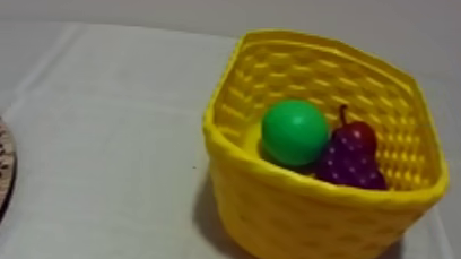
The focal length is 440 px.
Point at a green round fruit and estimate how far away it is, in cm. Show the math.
Pixel: (295, 126)
Opposite edges: (262, 133), (329, 133)
Span in pixels = 329 - 262 = 67 px
Physical span ~ 6.2 cm
Depth = focal length * physical span / span in pixels = 440 * 6.2 / 67 = 40.7 cm
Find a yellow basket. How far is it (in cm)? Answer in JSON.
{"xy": [315, 226], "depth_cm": 29.0}
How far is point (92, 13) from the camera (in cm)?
59.1
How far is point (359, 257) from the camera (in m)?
0.32
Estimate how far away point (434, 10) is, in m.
0.60
